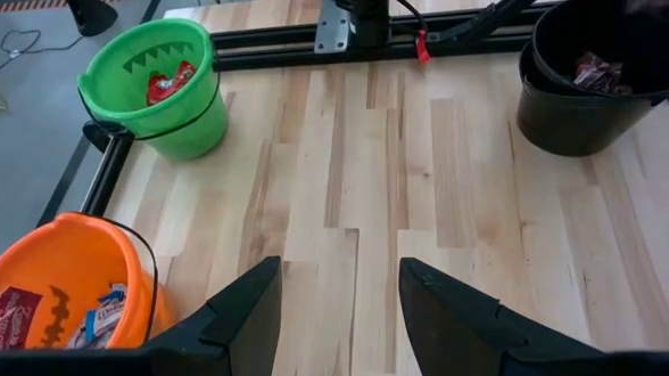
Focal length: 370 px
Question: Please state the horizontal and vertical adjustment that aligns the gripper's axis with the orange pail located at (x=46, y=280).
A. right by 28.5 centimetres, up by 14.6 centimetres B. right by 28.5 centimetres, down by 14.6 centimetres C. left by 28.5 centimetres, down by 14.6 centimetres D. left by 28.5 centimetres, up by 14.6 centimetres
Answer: C

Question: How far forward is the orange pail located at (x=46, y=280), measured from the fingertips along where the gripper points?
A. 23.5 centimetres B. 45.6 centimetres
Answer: A

